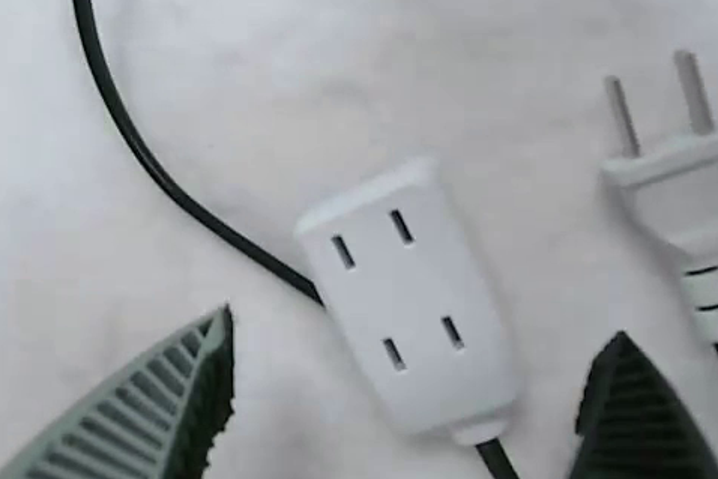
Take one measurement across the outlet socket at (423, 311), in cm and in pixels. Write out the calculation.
Physical size ≈ 2.9 cm
Edge pixels: (349, 343), (486, 285)
Size in pixels = √((486 - 349)² + (343 - 285)²) = 149 px
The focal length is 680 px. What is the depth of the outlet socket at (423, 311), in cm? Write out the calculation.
Depth = focal length · physical size / size in pixels = 680 · 2.9 / 149 = 13.2 cm
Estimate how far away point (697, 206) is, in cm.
12.3
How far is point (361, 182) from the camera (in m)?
0.14
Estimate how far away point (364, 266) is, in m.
0.13
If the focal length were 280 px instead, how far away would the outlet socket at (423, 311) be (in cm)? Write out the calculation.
Depth = focal length · physical size / size in pixels = 280 · 2.9 / 149 = 5.4 cm
